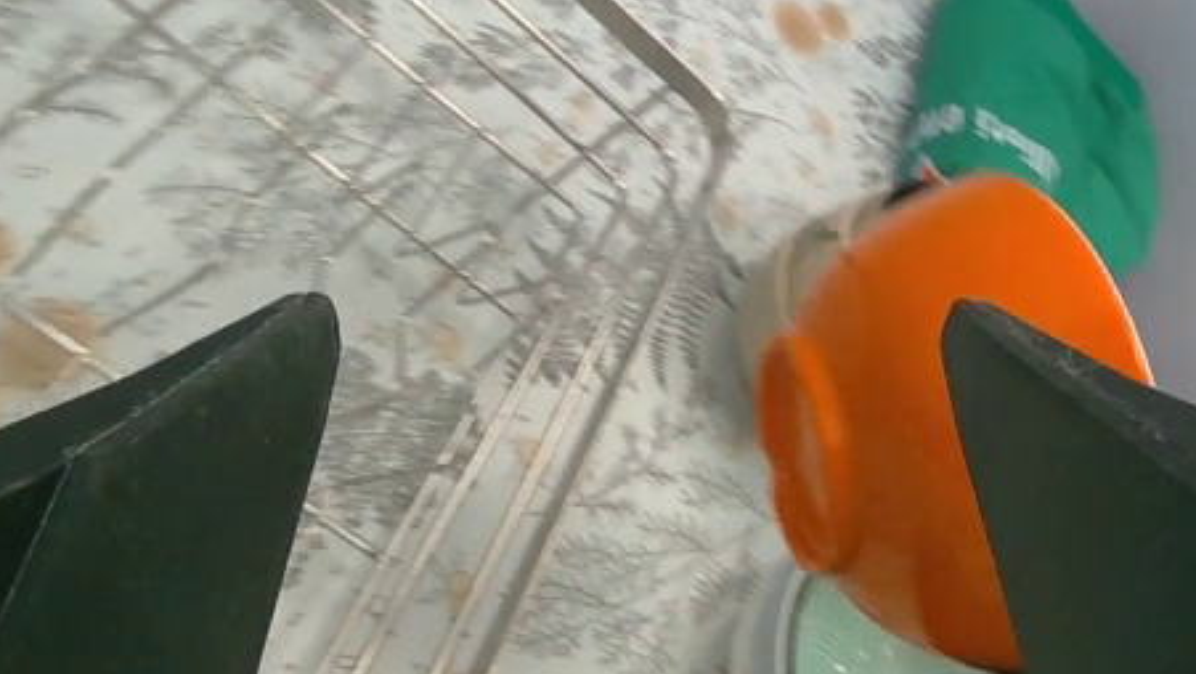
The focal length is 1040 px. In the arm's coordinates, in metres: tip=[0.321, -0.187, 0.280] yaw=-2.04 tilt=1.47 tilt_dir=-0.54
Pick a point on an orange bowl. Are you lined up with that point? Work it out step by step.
Orange bowl: at (876, 508)
Going straight down, the gripper lands at: (150, 601)
Gap right in the image ≈ 0.081 m
Gap up in the image ≈ -0.006 m (measured in the arm's xy plane; from this camera angle, the point appears above the landing spot)
Image right, in the arm's axes = (cos(yaw), sin(yaw)) = (cos(-2.04), sin(-2.04)) = (-0.452, -0.892)
Image up, in the arm's axes = (-sin(yaw), cos(yaw)) = (0.892, -0.452)
Move = gap right * image right + gap up * image up = 0.081 * (-0.452, -0.892) + (-0.006) * (0.892, -0.452) = (-0.042, -0.070) m
Goal = tip + move = (0.321, -0.187) + (-0.042, -0.070) = (0.279, -0.257) m
Distance to move = sqrt((-0.042)^2 + (-0.070)^2) = 0.082 m
Lined up (within 0.02 m)? 0.082 >= 0.02, so no
